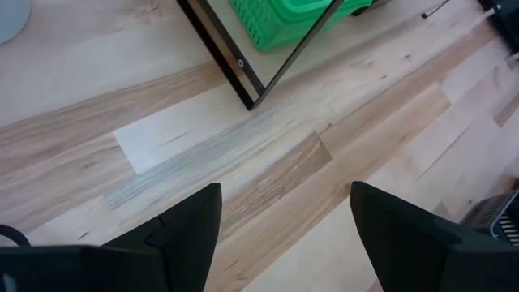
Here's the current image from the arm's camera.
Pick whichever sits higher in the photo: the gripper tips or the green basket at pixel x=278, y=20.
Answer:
the green basket at pixel x=278, y=20
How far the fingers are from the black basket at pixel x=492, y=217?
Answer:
342 mm
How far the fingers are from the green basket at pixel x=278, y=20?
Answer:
143 mm
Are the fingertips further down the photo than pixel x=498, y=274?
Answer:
no
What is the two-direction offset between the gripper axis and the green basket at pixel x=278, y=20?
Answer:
right: 2 mm, then up: 78 mm
